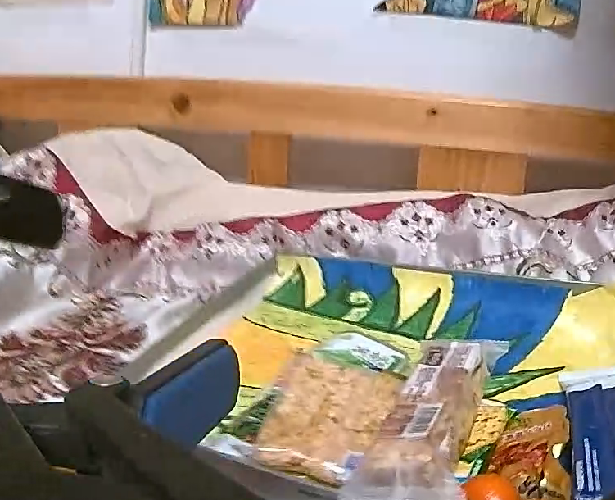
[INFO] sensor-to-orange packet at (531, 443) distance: 32.3 cm
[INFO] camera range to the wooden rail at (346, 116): 65.4 cm
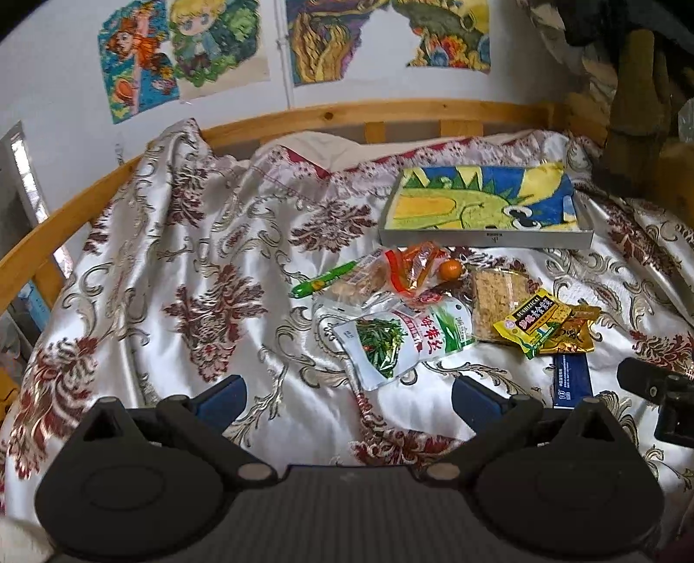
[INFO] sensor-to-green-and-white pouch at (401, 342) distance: 32.9 cm
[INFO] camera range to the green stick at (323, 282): 44.7 cm
